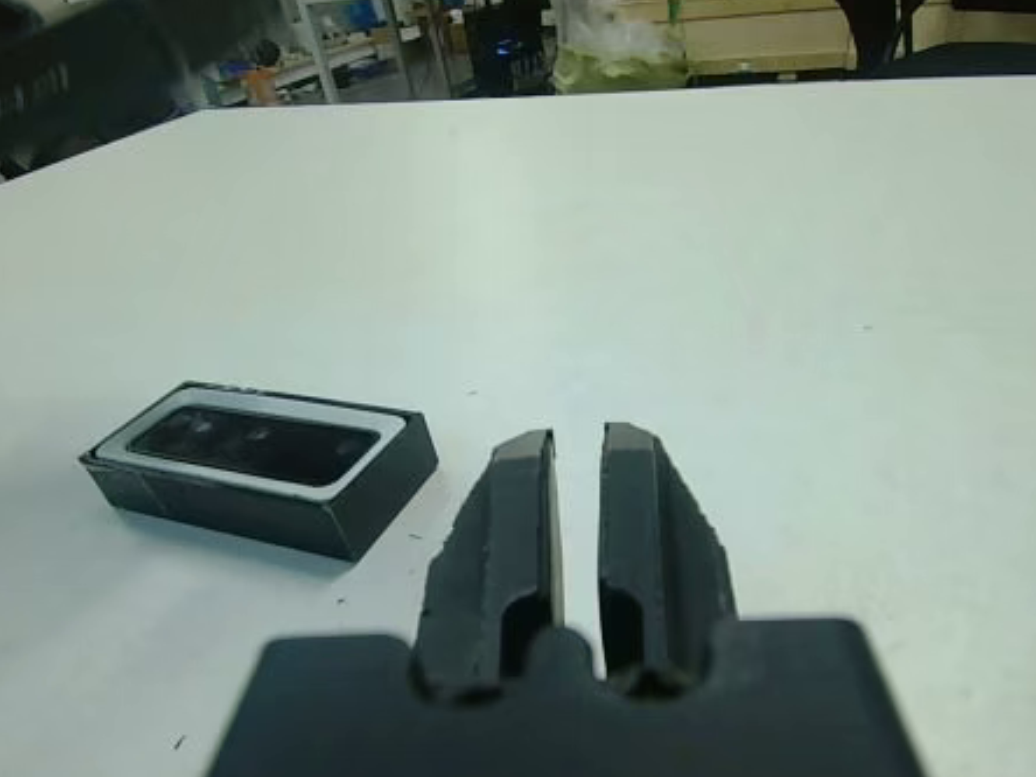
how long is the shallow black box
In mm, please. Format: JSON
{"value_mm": 110}
